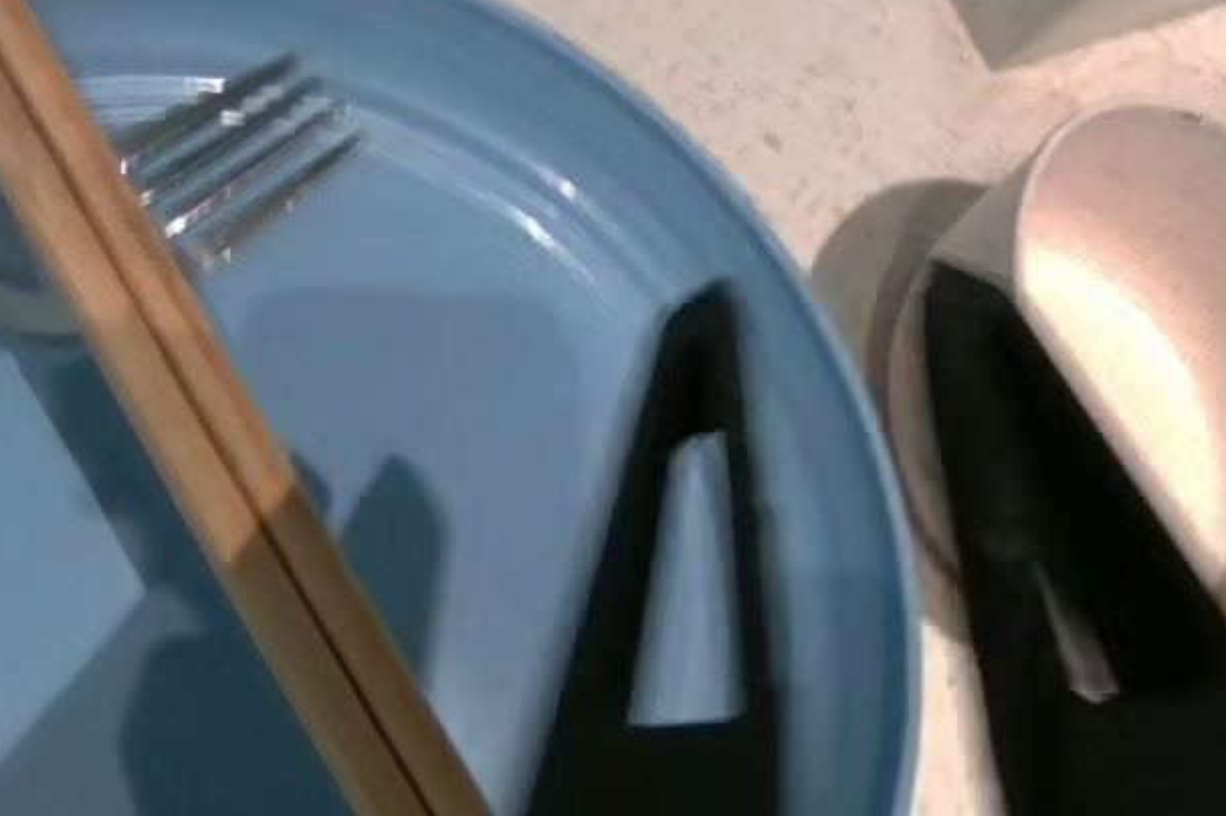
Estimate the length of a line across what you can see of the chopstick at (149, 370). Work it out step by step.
True size: about 1.5 cm
Opposite edges: (113, 391), (215, 333)
Apparent size = sqrt((215 - 113)^2 + (391 - 333)^2) = 117 px
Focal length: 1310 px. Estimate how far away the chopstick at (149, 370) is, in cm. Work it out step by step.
Depth = focal length * true size / apparent size = 1310 * 1.5 / 117 = 16.8 cm
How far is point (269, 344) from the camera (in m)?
0.19
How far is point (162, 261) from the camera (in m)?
0.17
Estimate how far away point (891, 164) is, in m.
0.28
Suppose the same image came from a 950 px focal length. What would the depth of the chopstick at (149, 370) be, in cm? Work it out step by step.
Depth = focal length * true size / apparent size = 950 * 1.5 / 117 = 12.2 cm
